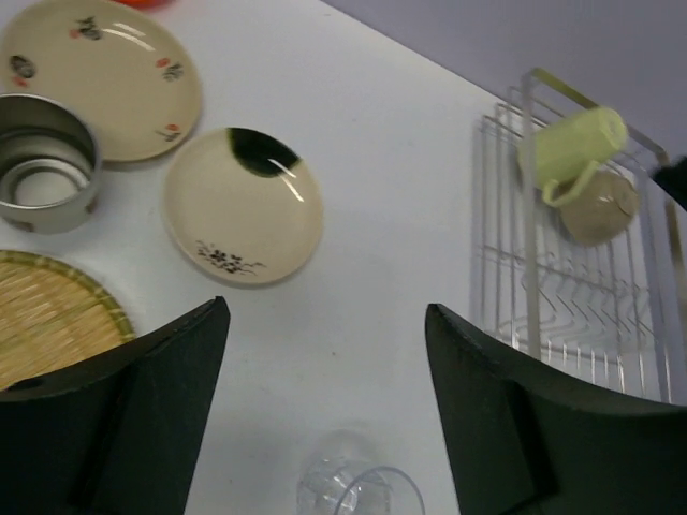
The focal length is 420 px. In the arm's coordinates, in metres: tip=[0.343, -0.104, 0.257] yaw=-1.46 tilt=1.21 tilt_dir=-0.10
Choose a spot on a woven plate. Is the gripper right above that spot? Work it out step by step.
Woven plate: pixel (60, 319)
Where the gripper would land: (195, 348)
Error right in the picture ≈ -0.100 m
Error up in the picture ≈ 0.015 m
Picture right, in the arm's axes = (cos(yaw), sin(yaw)) = (cos(-1.46), sin(-1.46)) = (0.111, -0.994)
Picture up, in the arm's axes = (-sin(yaw), cos(yaw)) = (0.994, 0.111)
Move = error right × picture right + error up × picture up = -0.100 × (0.111, -0.994) + 0.015 × (0.994, 0.111) = (0.004, 0.101) m
New position = tip + move = (0.343, -0.104) + (0.004, 0.101) = (0.347, -0.003) m
Distance to move = √(0.004² + 0.101²) = 0.101 m
Lined up (within 0.02 m)? 0.101 ≥ 0.02, so no
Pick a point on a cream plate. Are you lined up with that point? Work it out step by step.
Cream plate: pixel (242, 203)
Where the gripper would land: (195, 348)
Error right in the picture ≈ 0.029 m
Error up in the picture ≈ 0.139 m
Picture right, in the arm's axes = (cos(yaw), sin(yaw)) = (cos(-1.46), sin(-1.46)) = (0.111, -0.994)
Picture up, in the arm's axes = (-sin(yaw), cos(yaw)) = (0.994, 0.111)
Move = error right × picture right + error up × picture up = 0.029 × (0.111, -0.994) + 0.139 × (0.994, 0.111) = (0.141, -0.013) m
New position = tip + move = (0.343, -0.104) + (0.141, -0.013) = (0.484, -0.117) m
Distance to move = √(0.141² + (-0.013)²) = 0.142 m
Lined up (within 0.02 m)? 0.142 ≥ 0.02, so no
